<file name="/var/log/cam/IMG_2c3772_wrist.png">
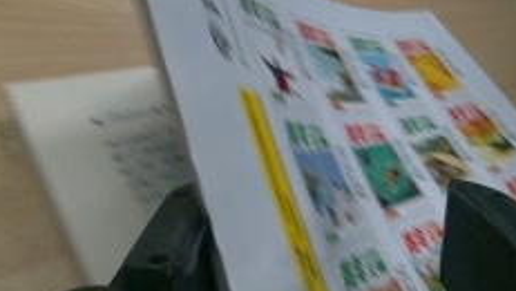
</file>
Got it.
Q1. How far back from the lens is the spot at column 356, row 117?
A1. From the viewpoint of this photo, the spot at column 356, row 117 is 176 mm away.

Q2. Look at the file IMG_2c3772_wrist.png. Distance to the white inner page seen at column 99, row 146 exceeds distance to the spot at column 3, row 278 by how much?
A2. The extra depth of the white inner page seen at column 99, row 146 over the spot at column 3, row 278 is 31 mm.

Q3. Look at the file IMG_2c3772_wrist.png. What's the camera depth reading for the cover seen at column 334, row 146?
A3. Relative to the camera, the cover seen at column 334, row 146 sits at a depth of 161 mm.

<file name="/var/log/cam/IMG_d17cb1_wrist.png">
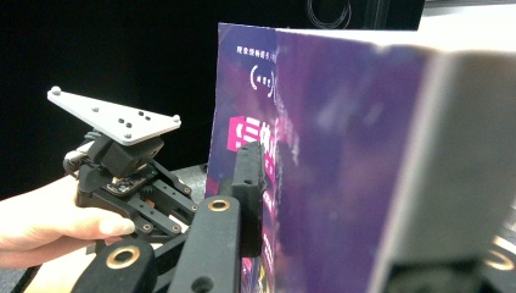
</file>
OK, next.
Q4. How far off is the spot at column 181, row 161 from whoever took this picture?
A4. From the viewpoint of this photo, the spot at column 181, row 161 is 1418 mm away.

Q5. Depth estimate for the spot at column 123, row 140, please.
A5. Relative to the camera, the spot at column 123, row 140 sits at a depth of 188 mm.

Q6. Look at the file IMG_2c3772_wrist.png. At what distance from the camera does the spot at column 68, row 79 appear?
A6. From the lens, the spot at column 68, row 79 is about 165 mm away.

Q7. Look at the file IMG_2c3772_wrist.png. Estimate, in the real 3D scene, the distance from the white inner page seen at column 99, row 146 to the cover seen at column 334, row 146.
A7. The vector from the white inner page seen at column 99, row 146 to the cover seen at column 334, row 146 has a length of 75 mm.

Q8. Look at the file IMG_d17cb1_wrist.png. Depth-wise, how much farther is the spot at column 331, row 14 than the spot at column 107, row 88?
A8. Behind the spot at column 107, row 88, at a greater camera distance, sits the spot at column 331, row 14, by 310 mm.

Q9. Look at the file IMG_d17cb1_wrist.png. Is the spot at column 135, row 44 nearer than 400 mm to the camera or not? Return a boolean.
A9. false

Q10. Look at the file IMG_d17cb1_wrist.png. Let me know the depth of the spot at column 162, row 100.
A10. The image puts the spot at column 162, row 100 at a depth of 1211 mm.

